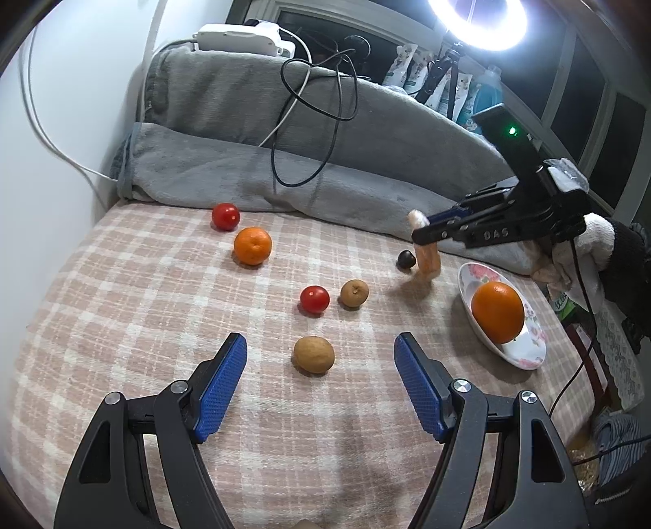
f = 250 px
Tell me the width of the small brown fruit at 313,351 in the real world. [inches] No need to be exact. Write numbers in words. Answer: one inch
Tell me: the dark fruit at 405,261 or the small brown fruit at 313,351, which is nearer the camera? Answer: the small brown fruit
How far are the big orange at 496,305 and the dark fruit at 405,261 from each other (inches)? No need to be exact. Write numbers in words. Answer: five inches
